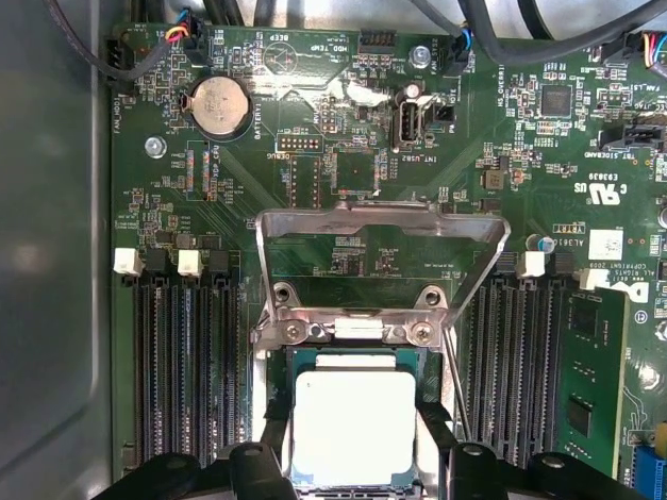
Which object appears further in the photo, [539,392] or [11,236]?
[539,392]

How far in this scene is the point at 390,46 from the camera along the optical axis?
15.2 cm

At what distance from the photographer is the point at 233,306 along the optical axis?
0.154m

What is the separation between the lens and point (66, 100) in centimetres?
12.9

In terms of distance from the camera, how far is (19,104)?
10.8 cm

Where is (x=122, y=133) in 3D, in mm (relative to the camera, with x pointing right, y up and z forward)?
(-76, 42, 151)

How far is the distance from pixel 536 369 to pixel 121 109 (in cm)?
18.1

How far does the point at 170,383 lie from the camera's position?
0.154 metres

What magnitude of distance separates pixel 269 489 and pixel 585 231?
14.5 cm

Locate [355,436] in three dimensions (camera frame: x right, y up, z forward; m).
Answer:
(0.008, -0.064, 0.142)

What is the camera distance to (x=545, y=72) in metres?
0.157

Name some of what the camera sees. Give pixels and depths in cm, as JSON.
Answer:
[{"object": "cpu", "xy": [352, 427], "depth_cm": 14.1}]

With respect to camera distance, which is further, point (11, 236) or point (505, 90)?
point (505, 90)

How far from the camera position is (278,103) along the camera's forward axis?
15.4 centimetres

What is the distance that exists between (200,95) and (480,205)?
10.9 cm

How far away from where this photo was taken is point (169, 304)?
0.498 feet

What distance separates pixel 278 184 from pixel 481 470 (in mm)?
110
